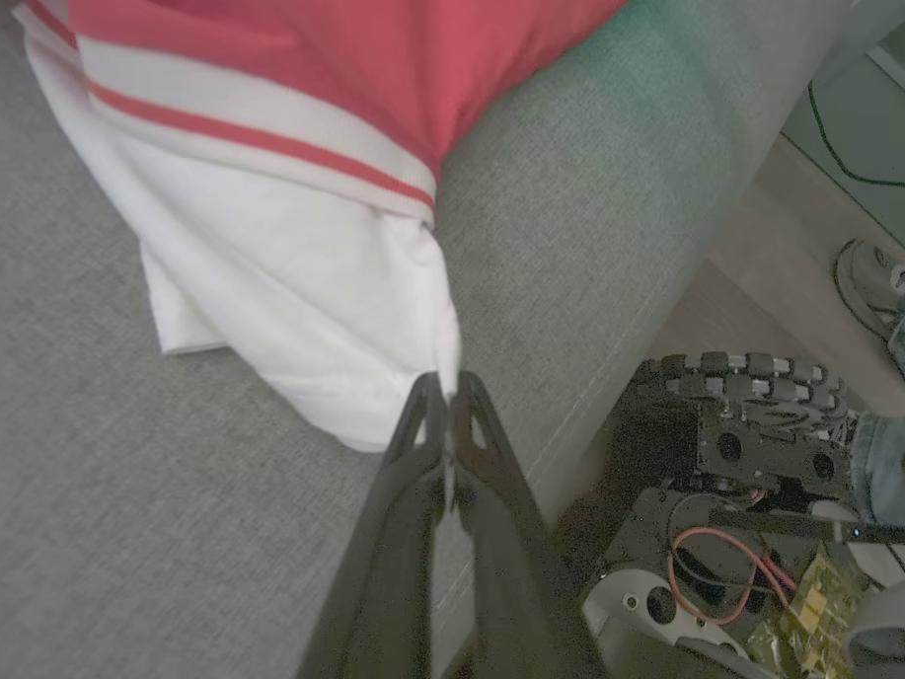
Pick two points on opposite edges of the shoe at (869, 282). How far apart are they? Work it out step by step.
Real size ≈ 11.7 cm
Endpoints: (834, 259), (900, 303)
Size in pixels = √((900 − 834)² + (303 − 259)²) = 79 px
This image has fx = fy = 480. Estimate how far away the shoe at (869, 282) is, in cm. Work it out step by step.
Distance from the camera = focal length × real size / size in pixels = 480 × 11.7 / 79 = 71.1 cm
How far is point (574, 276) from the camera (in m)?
0.190
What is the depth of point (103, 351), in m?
0.129
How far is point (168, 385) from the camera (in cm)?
13.2
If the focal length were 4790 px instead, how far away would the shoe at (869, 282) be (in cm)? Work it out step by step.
Distance from the camera = focal length × real size / size in pixels = 4790 × 11.7 / 79 = 709.4 cm
